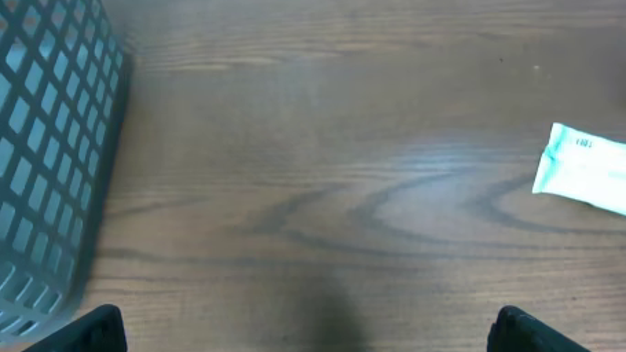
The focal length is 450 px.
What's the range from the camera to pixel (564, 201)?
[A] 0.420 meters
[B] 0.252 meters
A
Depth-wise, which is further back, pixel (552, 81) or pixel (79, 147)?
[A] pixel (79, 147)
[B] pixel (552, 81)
B
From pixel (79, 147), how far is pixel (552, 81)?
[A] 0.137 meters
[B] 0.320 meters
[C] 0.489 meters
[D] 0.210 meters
C
